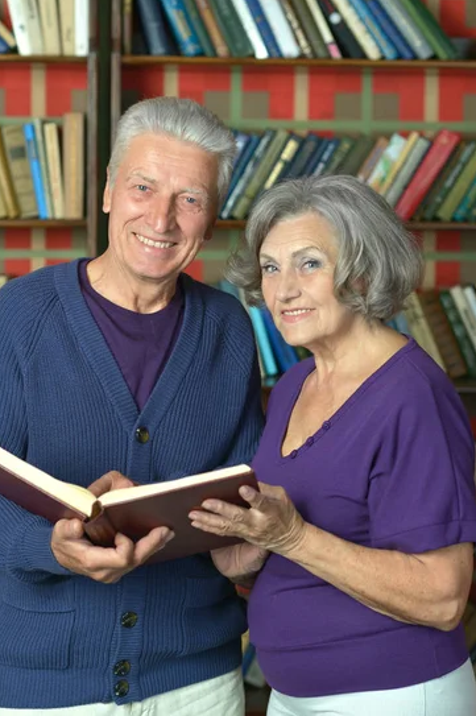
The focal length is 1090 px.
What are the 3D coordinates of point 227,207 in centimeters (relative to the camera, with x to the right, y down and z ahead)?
(-4, -50, 365)

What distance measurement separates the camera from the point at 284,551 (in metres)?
1.62

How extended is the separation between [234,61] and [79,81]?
59 centimetres

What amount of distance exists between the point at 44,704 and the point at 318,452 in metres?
0.58

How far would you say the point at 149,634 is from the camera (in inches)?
68.8

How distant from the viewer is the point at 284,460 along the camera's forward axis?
1806mm

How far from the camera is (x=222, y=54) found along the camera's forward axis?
3.61 meters

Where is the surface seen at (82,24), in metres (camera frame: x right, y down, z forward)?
(-0.51, -1.09, 3.56)

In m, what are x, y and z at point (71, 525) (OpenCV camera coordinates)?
(-0.22, 0.23, 1.47)

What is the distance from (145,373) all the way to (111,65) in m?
2.09

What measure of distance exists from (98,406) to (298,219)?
1.51 feet

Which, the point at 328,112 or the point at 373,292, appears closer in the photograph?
the point at 373,292

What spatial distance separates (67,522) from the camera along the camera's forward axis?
148cm

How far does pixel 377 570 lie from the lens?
1.60m

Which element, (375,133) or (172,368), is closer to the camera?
(172,368)

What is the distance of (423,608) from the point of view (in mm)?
1597

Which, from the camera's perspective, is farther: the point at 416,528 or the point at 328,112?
the point at 328,112

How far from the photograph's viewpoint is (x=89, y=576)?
1653mm

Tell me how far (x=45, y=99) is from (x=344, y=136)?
1.07 metres

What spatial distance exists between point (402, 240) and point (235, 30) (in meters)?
2.00

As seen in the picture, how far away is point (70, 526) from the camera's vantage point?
1473 millimetres
